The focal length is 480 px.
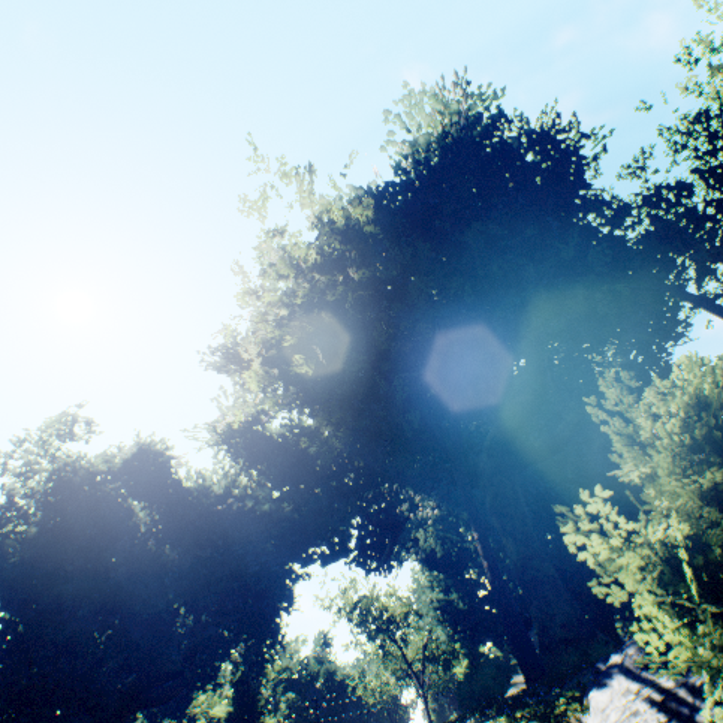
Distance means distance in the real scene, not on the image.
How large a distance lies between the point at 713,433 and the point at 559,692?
9.20 metres

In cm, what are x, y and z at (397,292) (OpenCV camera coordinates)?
(175, -326, 2248)

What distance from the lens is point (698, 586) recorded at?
3759mm

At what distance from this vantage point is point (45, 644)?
31632mm

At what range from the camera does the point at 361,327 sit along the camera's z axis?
83.6 feet

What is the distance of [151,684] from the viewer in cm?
3235

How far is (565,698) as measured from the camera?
9529 millimetres

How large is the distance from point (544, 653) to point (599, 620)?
19.8 metres

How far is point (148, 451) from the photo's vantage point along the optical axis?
36274mm

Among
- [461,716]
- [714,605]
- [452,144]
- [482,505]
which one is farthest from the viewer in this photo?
[482,505]

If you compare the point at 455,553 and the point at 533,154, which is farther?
the point at 455,553

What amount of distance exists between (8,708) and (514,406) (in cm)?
3322

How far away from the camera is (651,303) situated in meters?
21.0

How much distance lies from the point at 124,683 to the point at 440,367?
30608 mm

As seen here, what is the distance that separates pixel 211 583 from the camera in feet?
113

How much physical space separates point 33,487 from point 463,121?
3675 cm

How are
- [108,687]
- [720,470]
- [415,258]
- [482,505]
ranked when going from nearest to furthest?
[720,470], [415,258], [482,505], [108,687]

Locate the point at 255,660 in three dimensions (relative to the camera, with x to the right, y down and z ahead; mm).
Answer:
(-8470, 24141, 39469)

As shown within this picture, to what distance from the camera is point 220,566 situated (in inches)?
1262

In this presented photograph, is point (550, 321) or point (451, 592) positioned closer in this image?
point (550, 321)

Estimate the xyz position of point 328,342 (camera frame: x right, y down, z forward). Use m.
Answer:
(-1.69, -1.06, 25.65)

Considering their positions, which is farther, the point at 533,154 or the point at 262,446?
the point at 262,446

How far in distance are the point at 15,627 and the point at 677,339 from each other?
4606 centimetres
